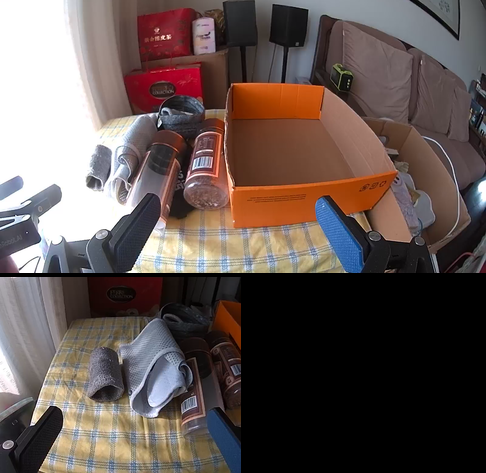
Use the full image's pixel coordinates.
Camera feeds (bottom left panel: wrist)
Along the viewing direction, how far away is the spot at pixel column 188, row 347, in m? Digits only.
0.271

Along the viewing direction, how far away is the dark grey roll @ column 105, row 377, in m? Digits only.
0.256

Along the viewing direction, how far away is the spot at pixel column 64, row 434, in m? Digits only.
0.244

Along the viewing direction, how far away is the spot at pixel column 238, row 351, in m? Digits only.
0.284

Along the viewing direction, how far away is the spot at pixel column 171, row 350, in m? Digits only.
0.230

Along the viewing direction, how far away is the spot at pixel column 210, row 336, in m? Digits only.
0.316

